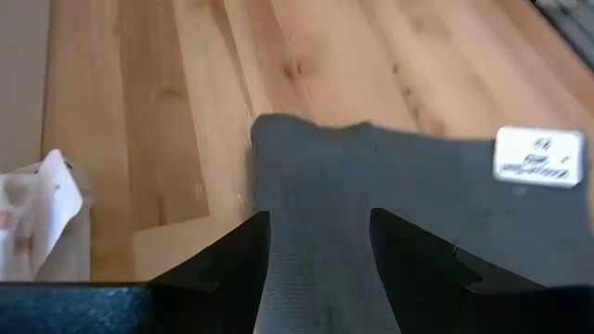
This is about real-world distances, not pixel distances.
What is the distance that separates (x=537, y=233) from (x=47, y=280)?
0.971ft

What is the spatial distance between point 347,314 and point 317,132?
11.7cm

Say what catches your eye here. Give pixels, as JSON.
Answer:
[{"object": "cloth", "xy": [371, 203]}]

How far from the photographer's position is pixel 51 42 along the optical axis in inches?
8.25

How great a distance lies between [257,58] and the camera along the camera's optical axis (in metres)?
0.235

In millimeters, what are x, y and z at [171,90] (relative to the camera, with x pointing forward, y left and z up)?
(209, 90, 56)

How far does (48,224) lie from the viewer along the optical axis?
0.377ft

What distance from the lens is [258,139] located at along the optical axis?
0.663 feet

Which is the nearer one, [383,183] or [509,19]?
[383,183]

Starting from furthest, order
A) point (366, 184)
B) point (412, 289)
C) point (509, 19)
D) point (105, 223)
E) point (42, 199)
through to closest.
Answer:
point (509, 19)
point (366, 184)
point (105, 223)
point (42, 199)
point (412, 289)

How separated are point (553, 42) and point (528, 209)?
0.219m

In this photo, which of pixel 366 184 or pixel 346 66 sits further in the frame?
pixel 346 66

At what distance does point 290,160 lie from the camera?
19.9 centimetres

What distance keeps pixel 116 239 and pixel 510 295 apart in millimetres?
176

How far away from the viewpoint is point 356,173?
0.205 metres

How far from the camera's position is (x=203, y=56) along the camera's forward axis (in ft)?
0.747

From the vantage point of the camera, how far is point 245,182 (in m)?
0.189

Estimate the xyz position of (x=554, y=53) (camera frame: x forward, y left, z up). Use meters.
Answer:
(0.307, -0.263, 0.120)
